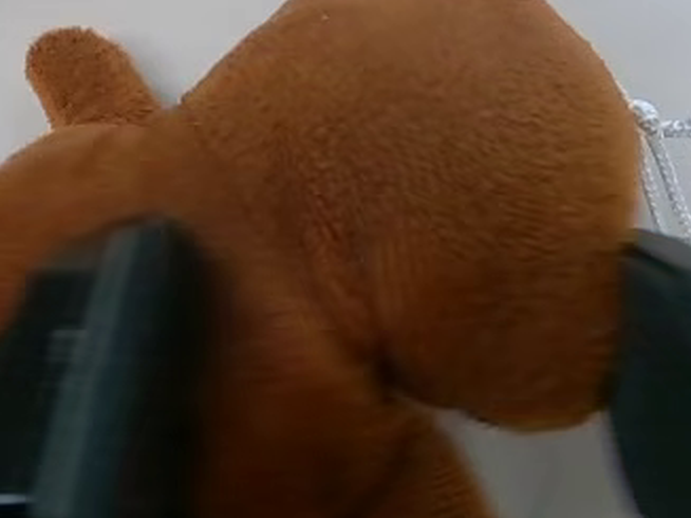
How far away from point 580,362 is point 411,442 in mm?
21

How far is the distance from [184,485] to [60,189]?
0.125 feet

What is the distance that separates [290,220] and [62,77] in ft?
0.19

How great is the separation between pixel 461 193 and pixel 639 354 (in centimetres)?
2.4

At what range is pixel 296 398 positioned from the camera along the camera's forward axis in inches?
3.58

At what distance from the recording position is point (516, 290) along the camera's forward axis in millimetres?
90

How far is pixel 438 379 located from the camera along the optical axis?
9.2 centimetres

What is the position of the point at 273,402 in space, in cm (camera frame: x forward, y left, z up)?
(9.1, 0.8, -1.5)

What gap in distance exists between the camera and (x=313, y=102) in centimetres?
9.6

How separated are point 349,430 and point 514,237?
0.03m

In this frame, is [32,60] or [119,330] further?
[32,60]

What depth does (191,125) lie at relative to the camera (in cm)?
10.1

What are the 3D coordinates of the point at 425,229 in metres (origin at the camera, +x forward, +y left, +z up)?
(0.091, -0.008, 0.003)

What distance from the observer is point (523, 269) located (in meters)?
0.09

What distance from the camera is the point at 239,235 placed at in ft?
0.31

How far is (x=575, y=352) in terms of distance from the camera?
0.09m

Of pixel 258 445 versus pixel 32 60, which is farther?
pixel 32 60

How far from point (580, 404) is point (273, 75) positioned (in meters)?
0.05

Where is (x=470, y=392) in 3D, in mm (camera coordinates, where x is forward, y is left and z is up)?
(93, -13, -14)

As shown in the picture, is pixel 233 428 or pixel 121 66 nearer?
pixel 233 428

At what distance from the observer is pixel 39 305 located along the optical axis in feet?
0.26
